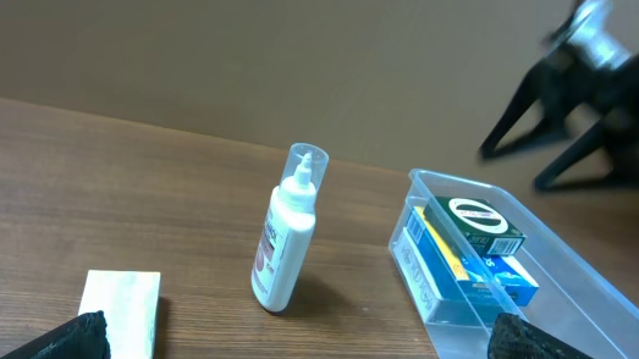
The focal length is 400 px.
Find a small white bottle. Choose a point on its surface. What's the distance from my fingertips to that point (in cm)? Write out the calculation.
Where the fingertips would meet: pixel (298, 333), depth ≈ 9.5 cm
Small white bottle: pixel (291, 220), depth ≈ 28.8 cm
Ahead = object depth - fingertip depth = 28.8 - 9.5 = 19.3 cm
Right of the fingertips ≈ -0.7 cm
Down from the fingertips ≈ -1.4 cm
Straight-line distance = √(ahead² + right² + down²) = √(19.3² + (-0.7)² + (-1.4)²) = 19.4 cm
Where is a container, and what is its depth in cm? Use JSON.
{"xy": [578, 308], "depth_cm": 34.8}
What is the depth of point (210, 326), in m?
0.30
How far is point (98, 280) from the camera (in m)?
0.28
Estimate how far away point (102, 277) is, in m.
0.28
